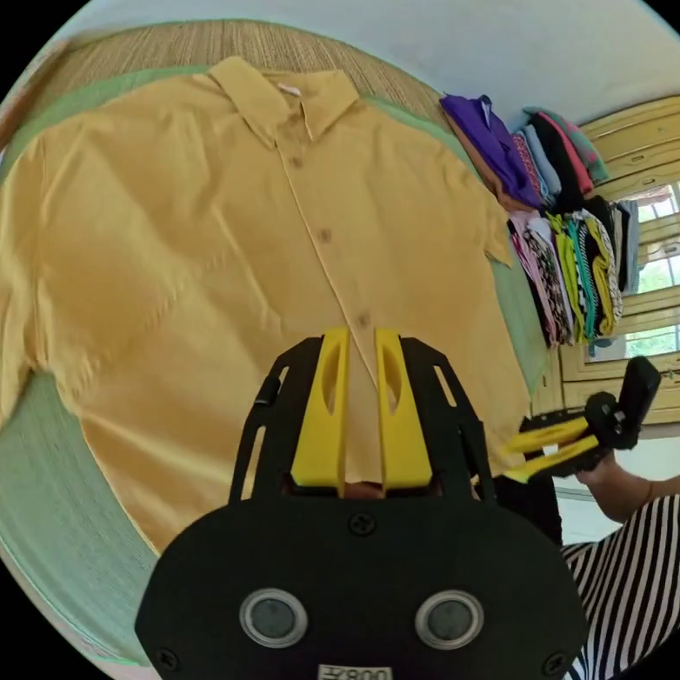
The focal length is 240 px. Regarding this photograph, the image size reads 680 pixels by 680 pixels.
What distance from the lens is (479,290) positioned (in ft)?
1.245

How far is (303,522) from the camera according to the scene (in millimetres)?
48

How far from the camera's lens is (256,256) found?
0.691 ft

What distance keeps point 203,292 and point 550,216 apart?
2.993 ft

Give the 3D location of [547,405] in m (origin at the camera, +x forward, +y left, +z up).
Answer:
(1.331, -1.486, -0.481)

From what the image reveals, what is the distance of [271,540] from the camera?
44mm

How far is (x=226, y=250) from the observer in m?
0.196

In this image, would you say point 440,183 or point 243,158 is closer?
point 243,158

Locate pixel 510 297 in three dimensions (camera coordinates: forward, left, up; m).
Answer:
(0.485, -0.401, 0.101)

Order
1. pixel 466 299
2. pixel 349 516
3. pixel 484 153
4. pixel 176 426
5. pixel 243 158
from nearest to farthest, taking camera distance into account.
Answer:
pixel 349 516, pixel 176 426, pixel 243 158, pixel 466 299, pixel 484 153

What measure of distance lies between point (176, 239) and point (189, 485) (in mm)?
201

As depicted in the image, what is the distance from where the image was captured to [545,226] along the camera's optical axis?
51.4 cm

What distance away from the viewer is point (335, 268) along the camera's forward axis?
0.829 feet

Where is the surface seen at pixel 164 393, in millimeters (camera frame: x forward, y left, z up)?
(160, 135, -40)

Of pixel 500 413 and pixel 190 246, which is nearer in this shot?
pixel 190 246

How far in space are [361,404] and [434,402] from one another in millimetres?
170

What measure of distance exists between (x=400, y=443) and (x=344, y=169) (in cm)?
32.5

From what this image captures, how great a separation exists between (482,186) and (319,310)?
1.817 ft

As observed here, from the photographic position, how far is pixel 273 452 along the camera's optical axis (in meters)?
0.069

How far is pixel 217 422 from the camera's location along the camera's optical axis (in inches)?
6.94

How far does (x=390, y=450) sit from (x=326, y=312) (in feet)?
0.610

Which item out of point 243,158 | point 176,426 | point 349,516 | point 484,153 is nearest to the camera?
point 349,516

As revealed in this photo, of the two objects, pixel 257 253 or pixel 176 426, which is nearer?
pixel 176 426
